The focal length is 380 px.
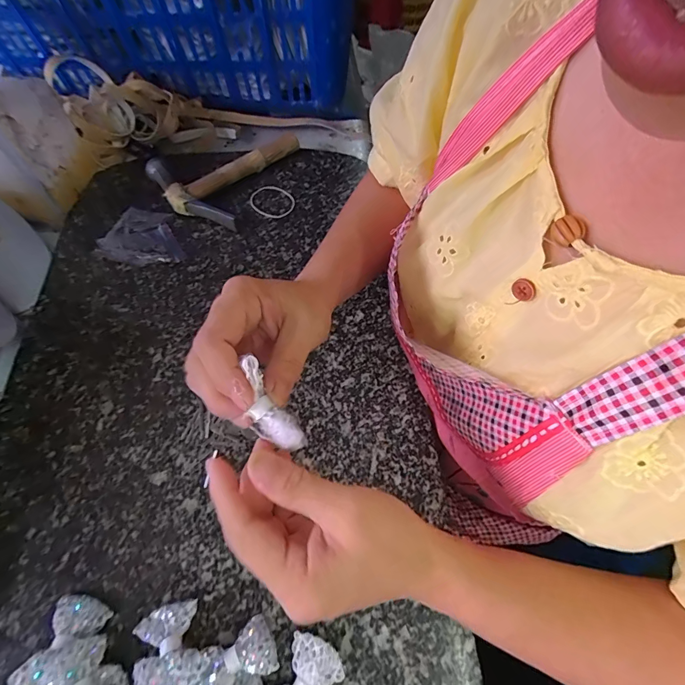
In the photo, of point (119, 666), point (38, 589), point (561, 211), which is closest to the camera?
point (561, 211)

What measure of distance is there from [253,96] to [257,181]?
15.1 centimetres

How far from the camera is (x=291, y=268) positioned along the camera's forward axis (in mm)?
416

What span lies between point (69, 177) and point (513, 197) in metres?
0.500

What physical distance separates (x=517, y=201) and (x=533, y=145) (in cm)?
2.6

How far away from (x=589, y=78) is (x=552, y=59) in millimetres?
21

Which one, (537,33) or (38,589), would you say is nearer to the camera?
(537,33)

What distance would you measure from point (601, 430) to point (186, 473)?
29.2 centimetres

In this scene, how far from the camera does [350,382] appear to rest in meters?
0.353

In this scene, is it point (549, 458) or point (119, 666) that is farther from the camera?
point (119, 666)

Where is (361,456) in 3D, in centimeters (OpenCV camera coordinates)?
(1.6, 9.6, 32.0)

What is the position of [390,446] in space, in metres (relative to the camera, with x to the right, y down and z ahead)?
(0.041, 0.089, 0.325)

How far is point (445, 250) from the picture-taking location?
233mm

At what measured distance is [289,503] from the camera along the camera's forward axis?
17.2cm

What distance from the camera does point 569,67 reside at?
0.169 metres

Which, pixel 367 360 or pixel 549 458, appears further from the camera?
pixel 367 360

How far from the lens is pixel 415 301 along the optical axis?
0.948 ft

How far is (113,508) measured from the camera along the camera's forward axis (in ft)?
0.981

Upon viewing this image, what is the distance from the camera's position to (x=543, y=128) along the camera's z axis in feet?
0.584

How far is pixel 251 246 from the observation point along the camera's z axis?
428mm

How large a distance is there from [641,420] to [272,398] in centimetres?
16.4

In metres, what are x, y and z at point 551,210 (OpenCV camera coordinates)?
(0.098, -0.062, 0.178)

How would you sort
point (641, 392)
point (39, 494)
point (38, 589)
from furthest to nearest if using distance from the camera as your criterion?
point (39, 494) > point (38, 589) > point (641, 392)
